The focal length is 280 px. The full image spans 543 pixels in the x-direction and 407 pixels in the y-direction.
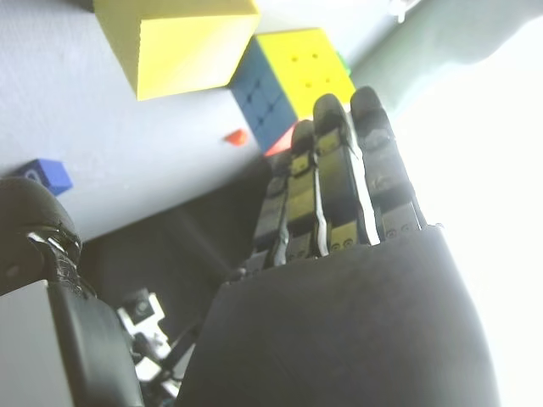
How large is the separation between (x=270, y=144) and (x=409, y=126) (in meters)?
0.304

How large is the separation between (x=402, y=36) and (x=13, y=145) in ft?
1.615

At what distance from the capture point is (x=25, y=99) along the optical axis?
20.2cm

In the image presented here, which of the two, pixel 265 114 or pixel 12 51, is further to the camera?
pixel 265 114

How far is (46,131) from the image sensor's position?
0.808 feet

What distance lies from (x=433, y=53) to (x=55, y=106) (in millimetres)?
454

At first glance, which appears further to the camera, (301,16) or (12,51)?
(301,16)

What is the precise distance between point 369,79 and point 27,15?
456 millimetres

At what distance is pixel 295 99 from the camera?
0.274 metres

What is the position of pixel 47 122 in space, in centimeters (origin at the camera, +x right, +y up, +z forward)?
(-21.0, 8.1, 23.6)

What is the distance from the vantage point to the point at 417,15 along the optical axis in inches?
15.18

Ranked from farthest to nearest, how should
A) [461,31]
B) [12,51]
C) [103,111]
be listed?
[461,31] > [103,111] > [12,51]

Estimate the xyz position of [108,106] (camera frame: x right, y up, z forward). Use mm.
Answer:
(-170, 103, 258)

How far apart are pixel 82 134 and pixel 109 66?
0.100 meters

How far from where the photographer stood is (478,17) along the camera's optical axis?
34.4 cm

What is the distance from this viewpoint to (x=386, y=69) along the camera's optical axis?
17.91 inches

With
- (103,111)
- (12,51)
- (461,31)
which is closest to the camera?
(12,51)

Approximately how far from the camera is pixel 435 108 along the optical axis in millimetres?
448

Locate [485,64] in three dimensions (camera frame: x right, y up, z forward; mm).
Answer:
(260, 204, 367)

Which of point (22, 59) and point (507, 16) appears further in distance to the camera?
point (507, 16)

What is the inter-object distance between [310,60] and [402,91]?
230mm

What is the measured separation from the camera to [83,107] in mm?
243

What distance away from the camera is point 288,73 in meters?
0.278
